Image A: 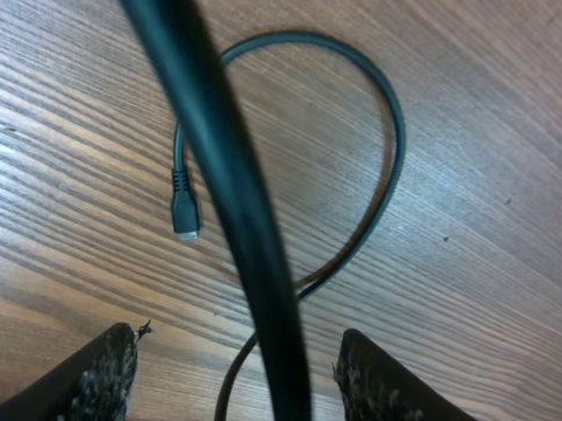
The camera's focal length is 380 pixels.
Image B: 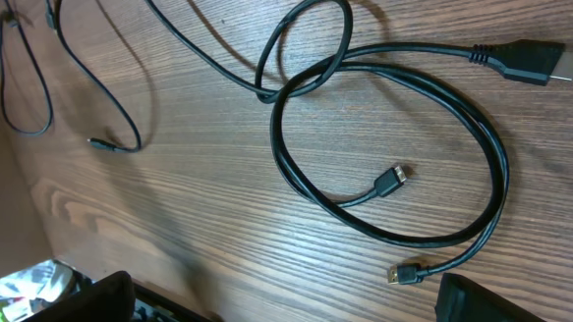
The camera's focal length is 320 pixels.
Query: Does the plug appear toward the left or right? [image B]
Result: Right
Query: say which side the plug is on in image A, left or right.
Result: Left
